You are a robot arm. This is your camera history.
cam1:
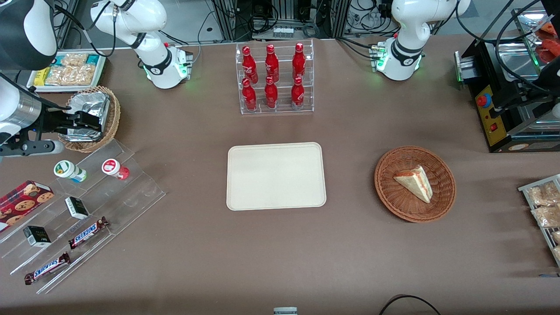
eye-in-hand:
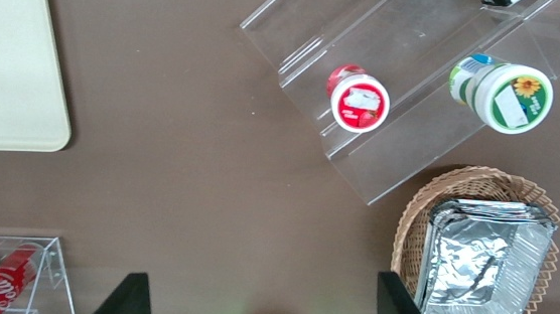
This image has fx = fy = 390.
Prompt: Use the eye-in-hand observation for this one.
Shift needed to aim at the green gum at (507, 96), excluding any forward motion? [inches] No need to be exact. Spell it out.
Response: Seven inches to the right, three inches up

